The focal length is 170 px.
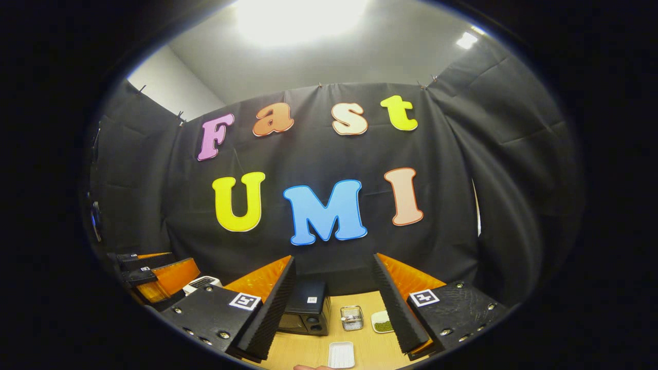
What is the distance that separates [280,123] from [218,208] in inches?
22.80

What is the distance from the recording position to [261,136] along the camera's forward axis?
74.9 cm

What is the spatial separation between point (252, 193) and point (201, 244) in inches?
18.28

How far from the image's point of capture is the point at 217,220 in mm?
660

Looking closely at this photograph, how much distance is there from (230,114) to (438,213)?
1318mm

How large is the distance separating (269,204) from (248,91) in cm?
200.1

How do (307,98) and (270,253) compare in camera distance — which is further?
(307,98)

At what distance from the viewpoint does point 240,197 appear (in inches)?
27.06

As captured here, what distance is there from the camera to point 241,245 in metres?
0.65

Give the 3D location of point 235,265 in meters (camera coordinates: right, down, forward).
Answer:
(-0.465, 0.427, 0.629)

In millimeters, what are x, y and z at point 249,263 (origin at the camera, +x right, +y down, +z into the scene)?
(-383, 402, 634)

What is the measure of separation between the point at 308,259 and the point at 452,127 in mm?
1117

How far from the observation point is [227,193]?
685 mm

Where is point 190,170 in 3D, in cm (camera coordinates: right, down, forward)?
(-82.1, -11.9, 70.2)

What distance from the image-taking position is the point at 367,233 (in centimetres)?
67.4

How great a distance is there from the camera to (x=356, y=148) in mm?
749

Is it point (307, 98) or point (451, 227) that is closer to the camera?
point (451, 227)

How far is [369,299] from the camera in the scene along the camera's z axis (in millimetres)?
557

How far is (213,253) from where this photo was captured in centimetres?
63.0

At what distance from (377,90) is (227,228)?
1.23 meters
